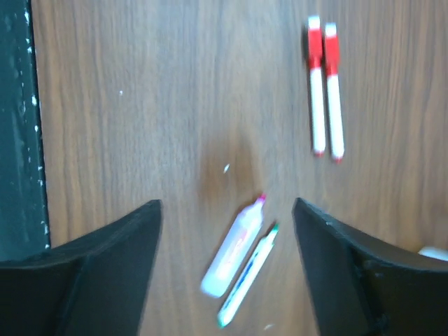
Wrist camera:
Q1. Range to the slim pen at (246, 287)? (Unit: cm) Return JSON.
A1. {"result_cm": 25.7}

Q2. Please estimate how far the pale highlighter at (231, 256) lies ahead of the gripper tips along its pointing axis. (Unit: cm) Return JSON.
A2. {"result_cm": 1.8}

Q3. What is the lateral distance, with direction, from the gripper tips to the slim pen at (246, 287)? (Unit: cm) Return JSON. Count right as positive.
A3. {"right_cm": 1.7}

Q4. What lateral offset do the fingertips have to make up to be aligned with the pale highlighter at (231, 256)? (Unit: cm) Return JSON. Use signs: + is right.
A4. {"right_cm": 0.3}

